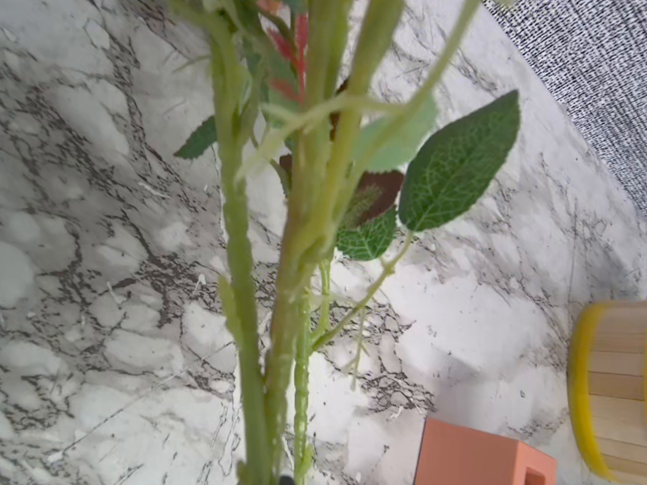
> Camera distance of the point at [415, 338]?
25.3 cm
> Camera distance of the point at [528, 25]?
40.1 cm
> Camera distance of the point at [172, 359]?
15.0 cm
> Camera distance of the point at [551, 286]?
38.1 cm
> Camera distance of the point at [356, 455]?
20.9 cm
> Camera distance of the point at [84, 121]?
14.1 cm
